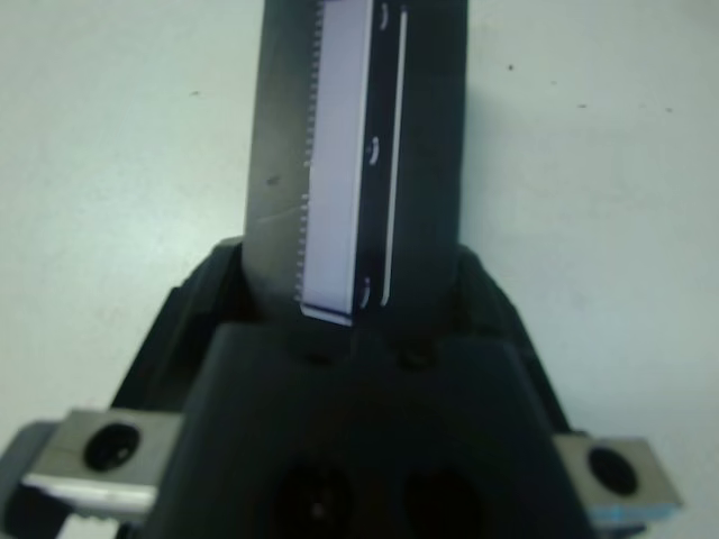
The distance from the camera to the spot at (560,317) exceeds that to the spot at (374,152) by 3 cm.
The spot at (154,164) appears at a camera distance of 13 cm.
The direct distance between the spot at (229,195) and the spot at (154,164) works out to 3 cm.
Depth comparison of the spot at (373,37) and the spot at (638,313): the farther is the spot at (638,313).
